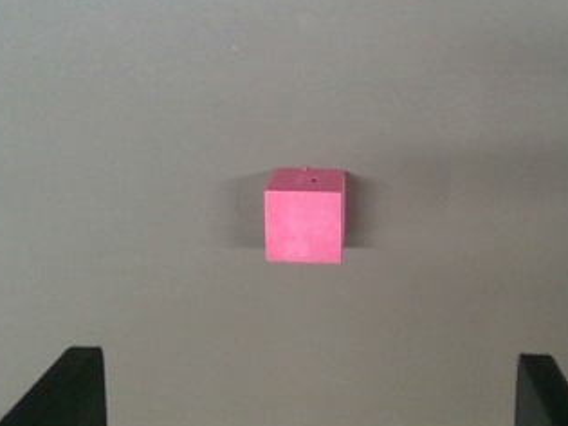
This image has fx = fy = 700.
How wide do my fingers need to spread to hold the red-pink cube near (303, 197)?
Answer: Something like 6.0 cm.
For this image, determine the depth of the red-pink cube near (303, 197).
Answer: The red-pink cube near (303, 197) sits about 53.9 cm away.
